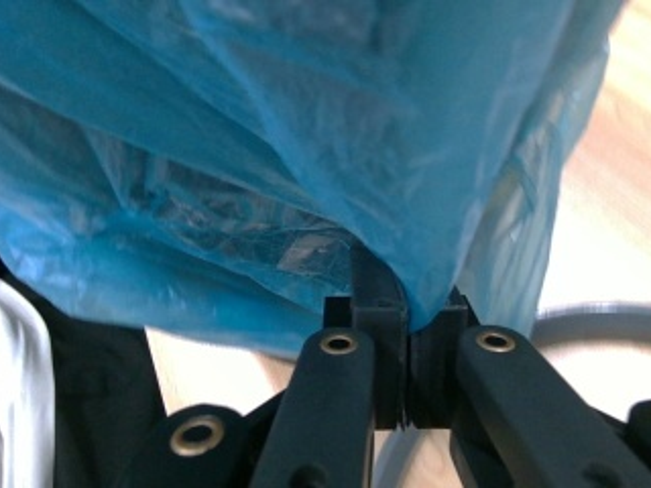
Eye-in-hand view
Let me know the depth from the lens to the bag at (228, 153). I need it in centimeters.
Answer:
8.9 cm
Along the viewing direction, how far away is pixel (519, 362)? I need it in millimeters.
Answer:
64 mm
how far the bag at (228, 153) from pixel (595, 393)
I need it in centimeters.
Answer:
21.4 cm
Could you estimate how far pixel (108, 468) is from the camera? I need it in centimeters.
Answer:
29.2 cm
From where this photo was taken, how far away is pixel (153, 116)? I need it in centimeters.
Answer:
8.6 cm
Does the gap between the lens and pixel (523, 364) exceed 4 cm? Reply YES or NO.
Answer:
YES
